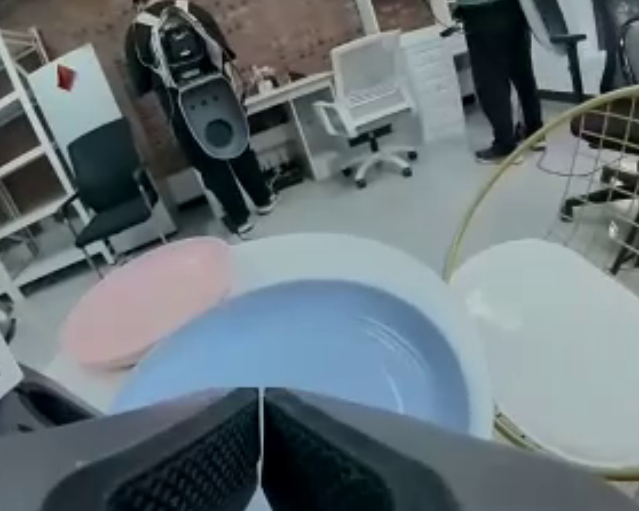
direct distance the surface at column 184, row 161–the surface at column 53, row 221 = 1.3 m
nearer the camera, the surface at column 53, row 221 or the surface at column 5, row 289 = The surface at column 5, row 289
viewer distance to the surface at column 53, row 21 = 1.8 m
